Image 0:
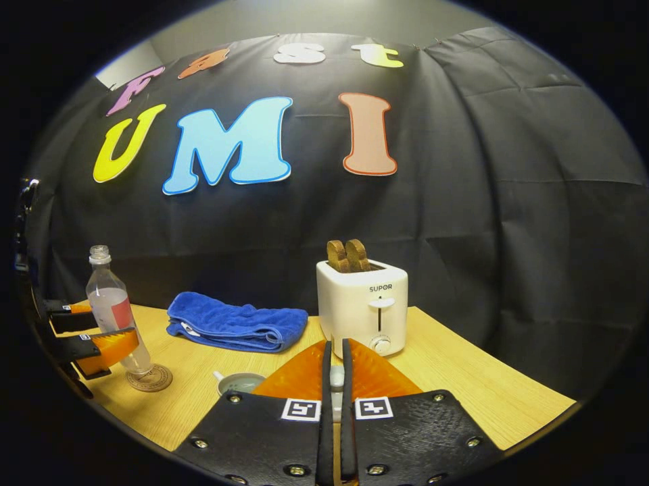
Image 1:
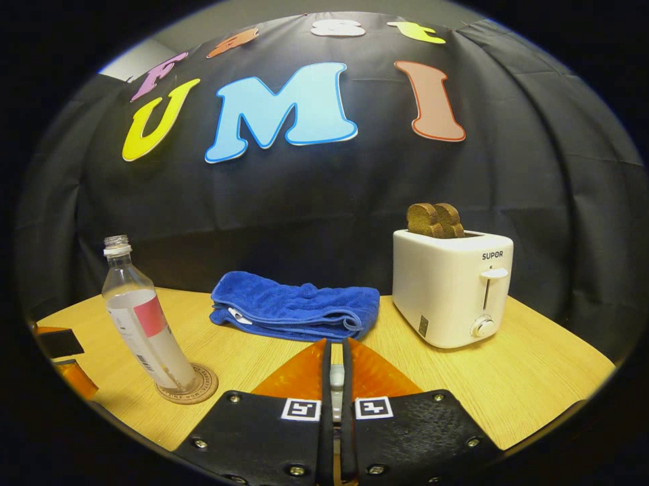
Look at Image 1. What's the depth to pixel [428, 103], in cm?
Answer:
38.6
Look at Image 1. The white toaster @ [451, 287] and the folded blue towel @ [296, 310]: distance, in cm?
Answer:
24.8
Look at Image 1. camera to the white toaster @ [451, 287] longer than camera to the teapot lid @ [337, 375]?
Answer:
Yes.
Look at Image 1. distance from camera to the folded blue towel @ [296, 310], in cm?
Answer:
34.8
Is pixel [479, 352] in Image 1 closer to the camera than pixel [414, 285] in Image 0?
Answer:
Yes.
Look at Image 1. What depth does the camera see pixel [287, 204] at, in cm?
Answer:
43.4
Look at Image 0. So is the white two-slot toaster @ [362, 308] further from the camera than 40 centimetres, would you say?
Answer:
No.
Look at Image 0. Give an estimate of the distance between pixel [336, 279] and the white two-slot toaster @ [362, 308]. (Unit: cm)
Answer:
6.1
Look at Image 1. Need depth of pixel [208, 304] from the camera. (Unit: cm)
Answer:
42.4
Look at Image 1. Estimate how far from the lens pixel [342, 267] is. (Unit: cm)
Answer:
45.8
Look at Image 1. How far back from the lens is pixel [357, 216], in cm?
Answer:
43.5
